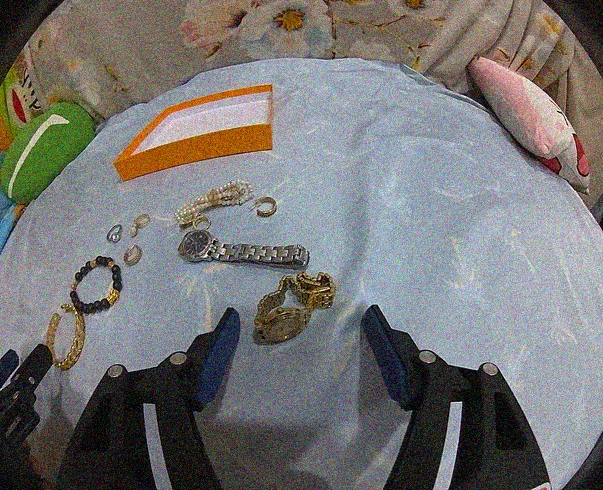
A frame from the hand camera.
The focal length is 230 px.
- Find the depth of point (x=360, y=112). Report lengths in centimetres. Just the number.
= 29.7
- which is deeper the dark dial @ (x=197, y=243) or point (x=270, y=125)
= point (x=270, y=125)
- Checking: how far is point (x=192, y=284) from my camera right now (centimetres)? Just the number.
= 13.7
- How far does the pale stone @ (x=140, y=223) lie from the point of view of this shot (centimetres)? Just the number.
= 17.0
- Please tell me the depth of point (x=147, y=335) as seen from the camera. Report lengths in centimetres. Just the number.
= 11.5
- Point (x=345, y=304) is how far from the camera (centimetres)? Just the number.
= 12.5
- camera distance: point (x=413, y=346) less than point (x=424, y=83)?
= yep
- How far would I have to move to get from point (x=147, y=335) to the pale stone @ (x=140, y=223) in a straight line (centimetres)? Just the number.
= 10.6
